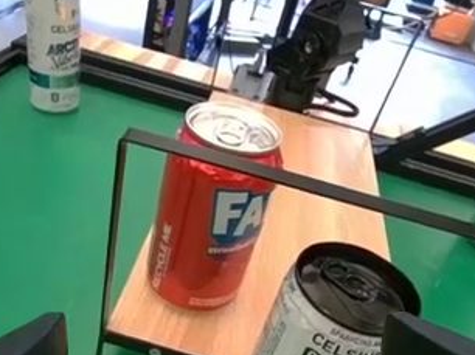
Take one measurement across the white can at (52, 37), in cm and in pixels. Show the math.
Physical span ≈ 5.4 cm
Endpoints: (26, 39), (78, 37)
Span in pixels = √((78 − 26)² + (39 − 37)²) = 52 px
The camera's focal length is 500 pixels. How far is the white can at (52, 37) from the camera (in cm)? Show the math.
Distance from the camera = focal length × physical span ÷ span in pixels = 500 × 5.4 ÷ 52 = 51.9 cm
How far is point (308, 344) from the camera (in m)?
0.202
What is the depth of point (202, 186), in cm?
26.3
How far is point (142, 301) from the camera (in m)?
0.327
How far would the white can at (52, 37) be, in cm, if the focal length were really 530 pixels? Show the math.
Distance from the camera = focal length × physical span ÷ span in pixels = 530 × 5.4 ÷ 52 = 55.0 cm
